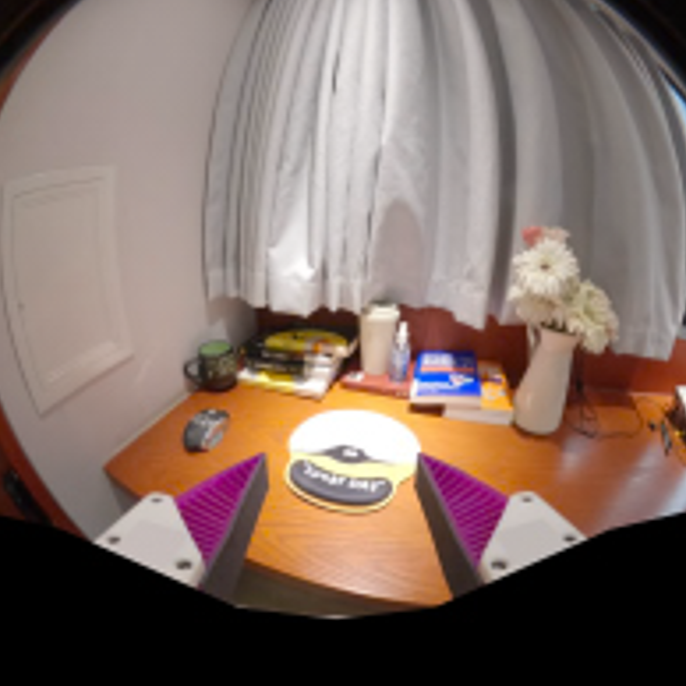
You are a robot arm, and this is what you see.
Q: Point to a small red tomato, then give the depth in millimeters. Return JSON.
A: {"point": null, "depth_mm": null}
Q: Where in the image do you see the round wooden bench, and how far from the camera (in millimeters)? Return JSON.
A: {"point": null, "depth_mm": null}
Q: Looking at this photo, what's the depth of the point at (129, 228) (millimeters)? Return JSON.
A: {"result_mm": 427}
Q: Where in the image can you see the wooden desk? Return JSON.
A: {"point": [525, 475]}
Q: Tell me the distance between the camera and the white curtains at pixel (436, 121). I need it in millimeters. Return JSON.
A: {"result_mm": 542}
